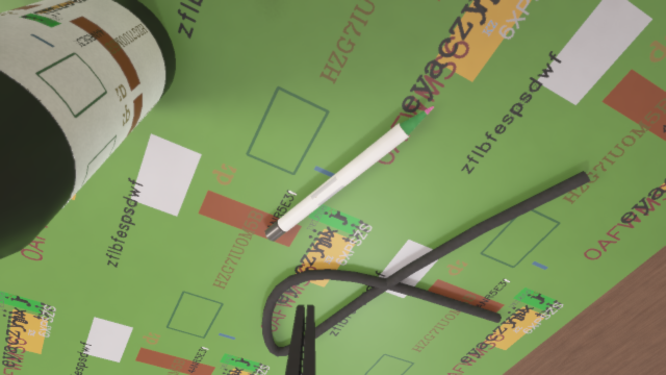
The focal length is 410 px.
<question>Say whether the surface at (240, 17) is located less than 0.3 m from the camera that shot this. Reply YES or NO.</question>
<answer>YES.</answer>
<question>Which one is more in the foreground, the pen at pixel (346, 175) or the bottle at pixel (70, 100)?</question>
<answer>The bottle.</answer>
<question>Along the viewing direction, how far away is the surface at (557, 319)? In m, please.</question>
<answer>0.286 m.</answer>
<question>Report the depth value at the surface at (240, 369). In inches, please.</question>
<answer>12.2 in.</answer>
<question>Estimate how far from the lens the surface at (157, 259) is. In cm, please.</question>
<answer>24.6 cm.</answer>
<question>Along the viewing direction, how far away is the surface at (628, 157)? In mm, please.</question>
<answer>214 mm.</answer>
